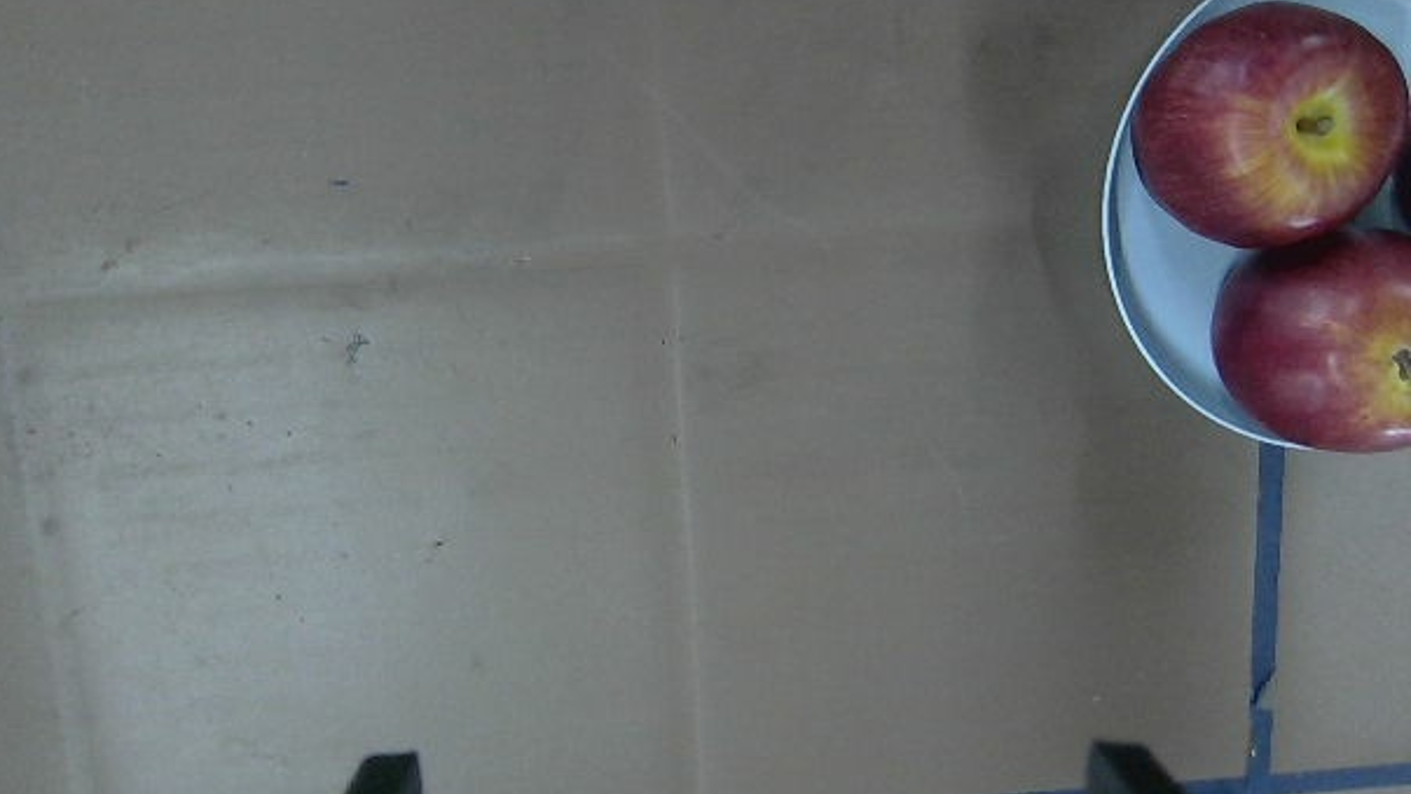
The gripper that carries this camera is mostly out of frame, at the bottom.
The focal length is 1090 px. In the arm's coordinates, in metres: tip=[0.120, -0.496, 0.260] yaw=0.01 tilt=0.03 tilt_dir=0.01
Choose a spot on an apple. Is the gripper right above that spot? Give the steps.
Apple: at (1267, 129)
Going straight down, the gripper lands at: (683, 464)
Error right in the picture ≈ 0.181 m
Error up in the picture ≈ 0.113 m
Picture right, in the arm's axes = (cos(yaw), sin(yaw)) = (cos(0.01), sin(0.01)) = (1.000, 0.010)
Picture up, in the arm's axes = (-sin(yaw), cos(yaw)) = (-0.010, 1.000)
Move = error right * picture right + error up * picture up = 0.181 * (1.000, 0.010) + 0.113 * (-0.010, 1.000) = (0.180, 0.115) m
Target = tip + move = (0.120, -0.496) + (0.180, 0.115) = (0.300, -0.381) m
Length of the move = sqrt(0.180^2 + 0.115^2) = 0.214 m
Lined up (within 0.02 m)? 0.214 >= 0.02, so no
